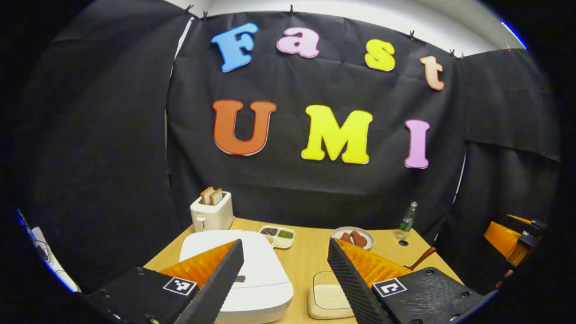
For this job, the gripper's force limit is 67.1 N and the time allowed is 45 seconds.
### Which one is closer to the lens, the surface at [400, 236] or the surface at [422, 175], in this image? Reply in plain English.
Pretty sure it's the surface at [400, 236].

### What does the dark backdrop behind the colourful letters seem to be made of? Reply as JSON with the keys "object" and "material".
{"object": "backdrop", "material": "fabric"}

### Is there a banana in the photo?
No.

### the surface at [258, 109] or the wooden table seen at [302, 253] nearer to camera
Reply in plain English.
Looks like the wooden table seen at [302, 253].

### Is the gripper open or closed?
It is open.

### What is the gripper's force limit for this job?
The gripper's force limit is 67.1 N.

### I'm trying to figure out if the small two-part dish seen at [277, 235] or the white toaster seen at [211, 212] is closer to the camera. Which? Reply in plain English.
Going with the white toaster.

